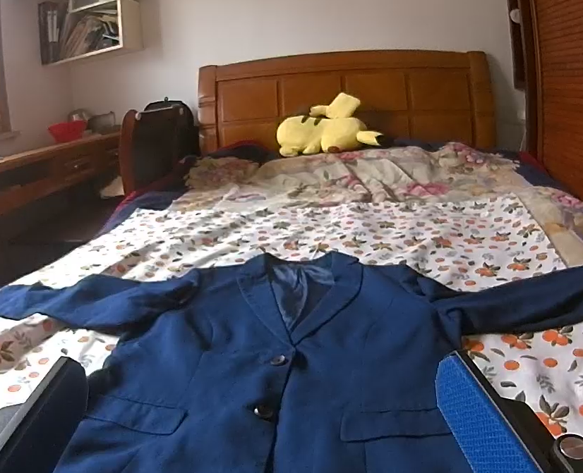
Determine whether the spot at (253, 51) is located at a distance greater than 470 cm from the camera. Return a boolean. false
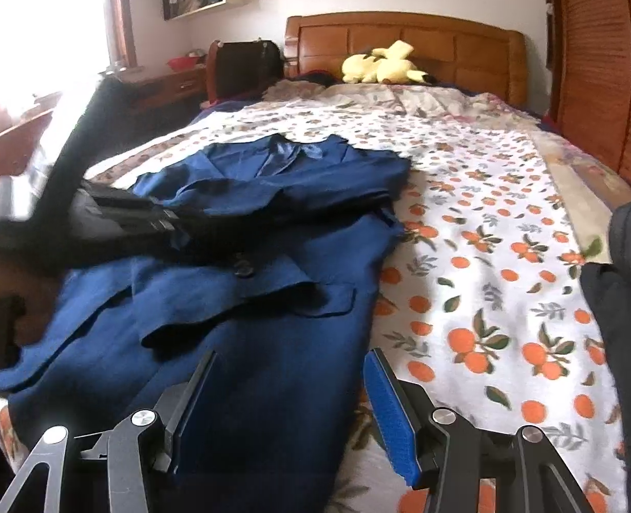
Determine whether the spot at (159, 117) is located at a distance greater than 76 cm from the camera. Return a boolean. true
